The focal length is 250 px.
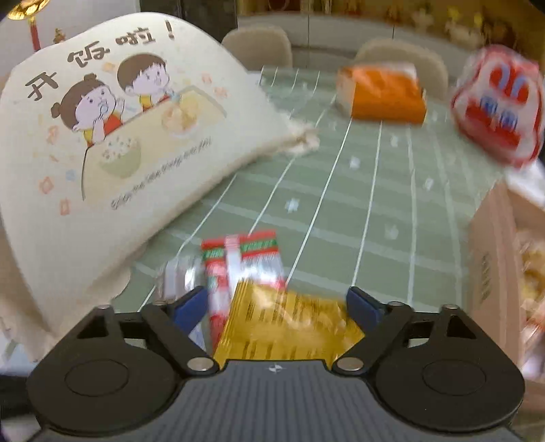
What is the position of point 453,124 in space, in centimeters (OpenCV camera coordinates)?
(37.9, -22.1, 40.9)

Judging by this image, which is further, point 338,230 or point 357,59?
point 357,59

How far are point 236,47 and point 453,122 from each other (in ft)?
3.589

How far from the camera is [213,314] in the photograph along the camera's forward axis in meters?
0.172

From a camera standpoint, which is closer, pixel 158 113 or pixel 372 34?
pixel 158 113

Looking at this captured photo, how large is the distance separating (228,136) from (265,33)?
1.122 meters

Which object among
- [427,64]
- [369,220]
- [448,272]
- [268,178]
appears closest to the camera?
[448,272]

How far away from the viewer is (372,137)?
350mm

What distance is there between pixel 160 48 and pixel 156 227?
7.60 inches

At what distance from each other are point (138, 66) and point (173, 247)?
18.8 centimetres

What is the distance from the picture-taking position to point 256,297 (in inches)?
6.26

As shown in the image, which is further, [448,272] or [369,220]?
[369,220]

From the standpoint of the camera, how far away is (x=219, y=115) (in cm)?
25.2

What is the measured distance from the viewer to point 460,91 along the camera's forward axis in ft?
1.125

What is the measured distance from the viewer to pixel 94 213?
6.88 inches

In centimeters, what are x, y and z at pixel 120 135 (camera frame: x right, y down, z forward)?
(-13.8, -8.3, 18.5)

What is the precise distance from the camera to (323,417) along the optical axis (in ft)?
0.131

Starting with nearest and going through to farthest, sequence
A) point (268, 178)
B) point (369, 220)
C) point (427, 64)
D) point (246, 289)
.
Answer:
point (246, 289) < point (369, 220) < point (268, 178) < point (427, 64)

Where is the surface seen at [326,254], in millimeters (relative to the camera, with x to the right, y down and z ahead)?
(44, 22, 215)

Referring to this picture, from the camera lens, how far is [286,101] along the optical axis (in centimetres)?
44.9

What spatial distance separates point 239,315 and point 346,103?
392 millimetres

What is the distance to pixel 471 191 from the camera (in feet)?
0.881

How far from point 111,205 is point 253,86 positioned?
213 mm
